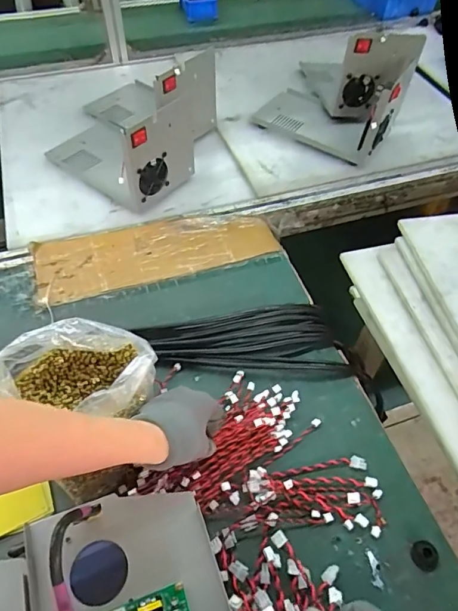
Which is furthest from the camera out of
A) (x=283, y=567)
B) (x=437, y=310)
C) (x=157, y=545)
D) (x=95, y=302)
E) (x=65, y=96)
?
(x=65, y=96)

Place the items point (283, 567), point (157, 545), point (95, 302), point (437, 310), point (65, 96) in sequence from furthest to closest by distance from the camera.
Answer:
point (65, 96) → point (95, 302) → point (437, 310) → point (283, 567) → point (157, 545)

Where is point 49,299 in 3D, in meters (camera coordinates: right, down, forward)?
(-0.287, -0.010, 0.719)

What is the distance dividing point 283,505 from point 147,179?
1.834 feet

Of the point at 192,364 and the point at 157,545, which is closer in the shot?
the point at 157,545

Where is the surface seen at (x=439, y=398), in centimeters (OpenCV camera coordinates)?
(24.9, 11.0, 53.3)

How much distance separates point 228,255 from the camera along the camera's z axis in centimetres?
78.6

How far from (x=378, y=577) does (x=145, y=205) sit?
0.680 m

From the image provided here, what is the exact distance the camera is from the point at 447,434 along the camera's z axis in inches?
20.19

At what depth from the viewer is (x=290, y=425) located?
59.7 centimetres

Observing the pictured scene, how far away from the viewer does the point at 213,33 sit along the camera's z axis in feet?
4.216

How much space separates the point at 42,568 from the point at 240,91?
1.047 meters

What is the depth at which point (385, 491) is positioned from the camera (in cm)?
55.0

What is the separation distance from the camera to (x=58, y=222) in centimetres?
81.0

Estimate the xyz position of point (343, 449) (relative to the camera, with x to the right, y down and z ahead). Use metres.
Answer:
(0.148, 0.186, 0.582)

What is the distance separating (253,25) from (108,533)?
138.0cm

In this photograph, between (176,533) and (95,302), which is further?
(95,302)

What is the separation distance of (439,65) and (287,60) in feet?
1.378

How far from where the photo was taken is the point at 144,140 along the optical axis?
72.9cm

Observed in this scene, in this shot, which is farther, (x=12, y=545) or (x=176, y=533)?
(x=12, y=545)

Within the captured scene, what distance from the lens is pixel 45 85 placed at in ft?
3.549

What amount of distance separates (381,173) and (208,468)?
2.250 feet

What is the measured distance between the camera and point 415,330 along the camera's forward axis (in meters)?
0.601
